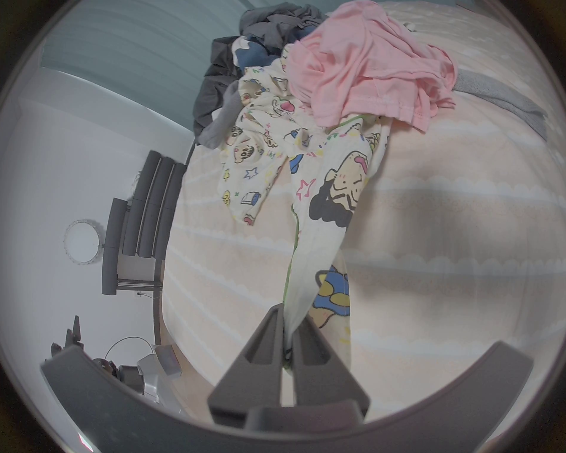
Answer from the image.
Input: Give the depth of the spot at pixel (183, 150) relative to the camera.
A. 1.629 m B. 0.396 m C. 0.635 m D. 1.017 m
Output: A
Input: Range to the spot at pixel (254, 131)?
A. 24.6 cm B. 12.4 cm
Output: A
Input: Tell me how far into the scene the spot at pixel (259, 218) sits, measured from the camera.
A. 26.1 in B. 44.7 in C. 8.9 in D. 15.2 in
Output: C
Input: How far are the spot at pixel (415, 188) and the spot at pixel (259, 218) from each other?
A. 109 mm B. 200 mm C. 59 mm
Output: B
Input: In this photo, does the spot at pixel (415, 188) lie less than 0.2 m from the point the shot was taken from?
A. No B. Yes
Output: B
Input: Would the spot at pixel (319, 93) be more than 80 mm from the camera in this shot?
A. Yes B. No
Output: A
